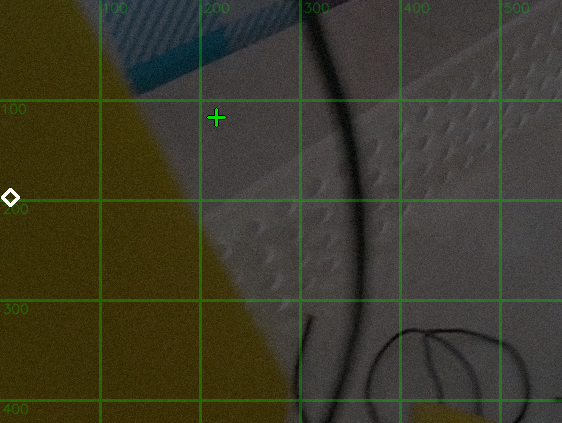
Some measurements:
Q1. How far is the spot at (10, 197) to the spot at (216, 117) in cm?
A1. The distance from the spot at (10, 197) to the spot at (216, 117) is 34.0 cm.

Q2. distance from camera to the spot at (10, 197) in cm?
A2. As far as I can tell, the spot at (10, 197) is 4.0 cm from the camera.

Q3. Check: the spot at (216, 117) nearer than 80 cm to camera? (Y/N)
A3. Y

